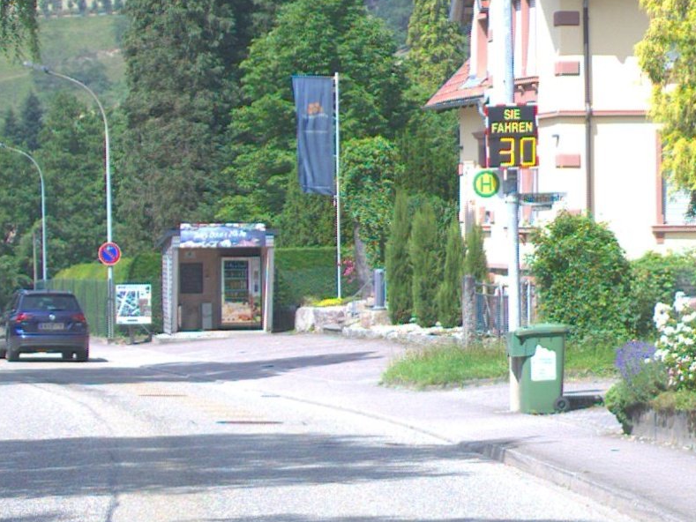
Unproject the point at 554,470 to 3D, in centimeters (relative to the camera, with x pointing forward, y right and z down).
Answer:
(2640, 180, 182)

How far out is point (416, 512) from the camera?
21.2 metres

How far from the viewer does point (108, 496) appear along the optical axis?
2307cm

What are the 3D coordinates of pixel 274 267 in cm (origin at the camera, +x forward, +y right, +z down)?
(8000, -194, 18)

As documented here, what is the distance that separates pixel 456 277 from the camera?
226 feet

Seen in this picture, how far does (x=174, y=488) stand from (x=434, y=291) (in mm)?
47177

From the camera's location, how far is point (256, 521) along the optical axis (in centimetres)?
2025

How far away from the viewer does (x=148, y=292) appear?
263 ft

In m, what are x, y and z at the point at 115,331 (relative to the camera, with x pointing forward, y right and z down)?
(68.05, -5.21, 1.58)

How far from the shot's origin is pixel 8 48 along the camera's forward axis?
5175 centimetres

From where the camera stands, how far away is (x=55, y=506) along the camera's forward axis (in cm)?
2208

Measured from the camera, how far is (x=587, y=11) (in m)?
63.0

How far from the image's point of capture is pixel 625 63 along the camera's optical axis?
63.1m
